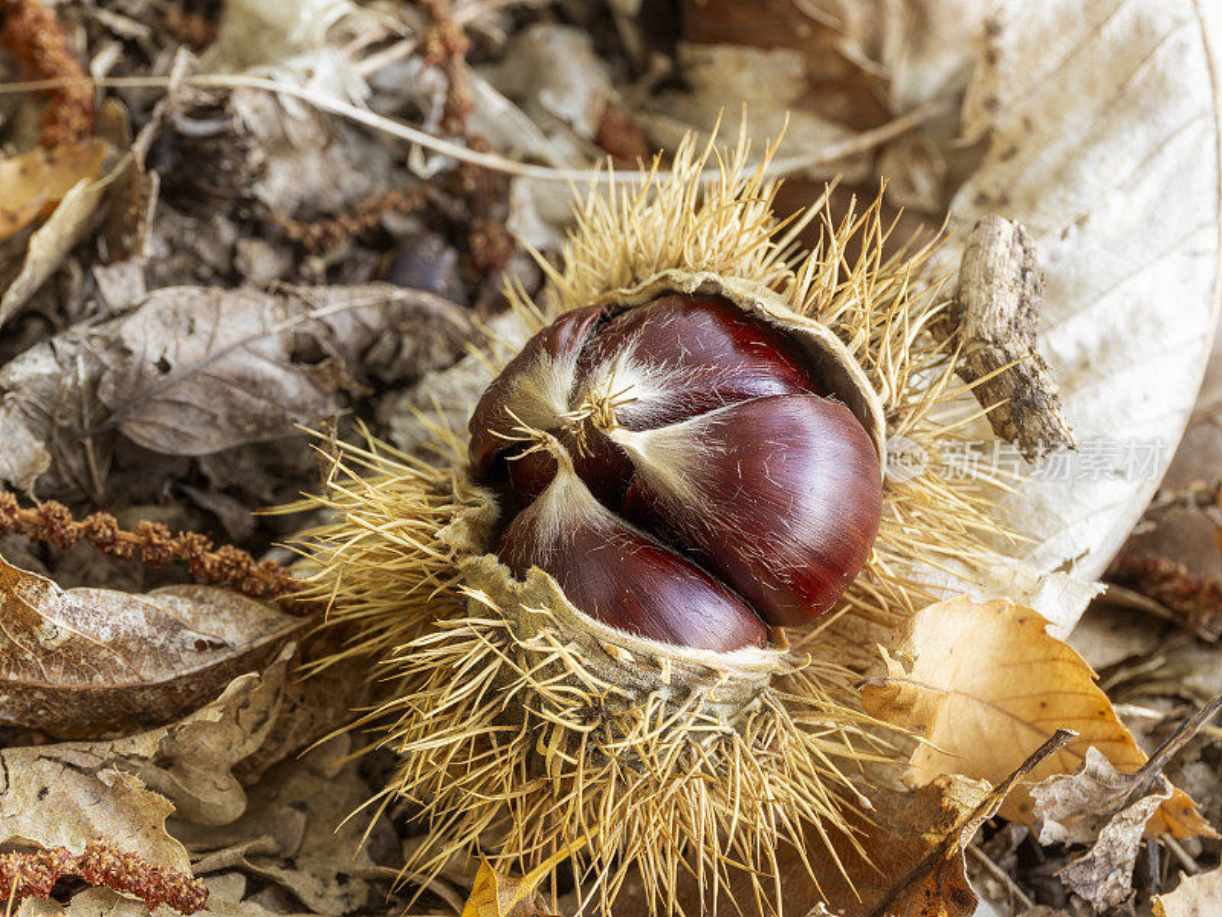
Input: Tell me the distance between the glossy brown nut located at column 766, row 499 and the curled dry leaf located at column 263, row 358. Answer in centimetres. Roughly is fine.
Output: Best guess: 7 centimetres.
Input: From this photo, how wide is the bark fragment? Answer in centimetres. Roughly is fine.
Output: Probably around 1 centimetre.
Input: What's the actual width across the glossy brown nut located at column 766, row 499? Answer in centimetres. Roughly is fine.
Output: 3 centimetres
